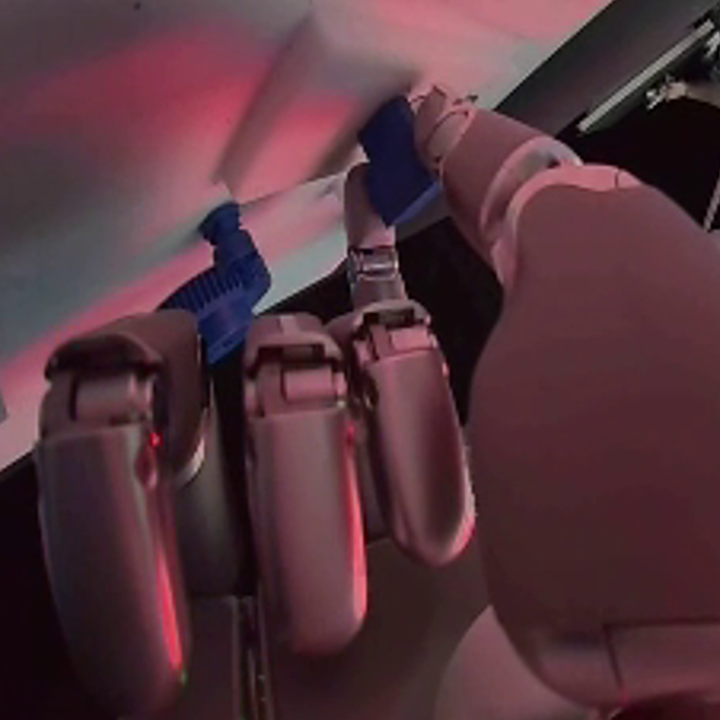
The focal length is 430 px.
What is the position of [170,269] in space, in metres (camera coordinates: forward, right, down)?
(0.146, -0.067, -0.023)

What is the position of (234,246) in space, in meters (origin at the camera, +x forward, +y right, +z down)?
(0.134, -0.040, -0.027)

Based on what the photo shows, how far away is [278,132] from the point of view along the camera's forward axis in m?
0.097

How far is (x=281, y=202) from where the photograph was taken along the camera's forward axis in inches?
6.20

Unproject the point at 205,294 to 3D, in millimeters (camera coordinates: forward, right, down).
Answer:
(170, -62, -19)

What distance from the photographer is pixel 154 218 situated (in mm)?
109

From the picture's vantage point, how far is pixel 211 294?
0.560ft

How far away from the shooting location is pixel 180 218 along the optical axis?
11.9 centimetres

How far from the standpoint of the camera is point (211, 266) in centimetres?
17.1

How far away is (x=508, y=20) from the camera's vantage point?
0.108m

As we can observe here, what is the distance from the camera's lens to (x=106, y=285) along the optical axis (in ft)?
0.404

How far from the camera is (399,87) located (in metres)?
0.114
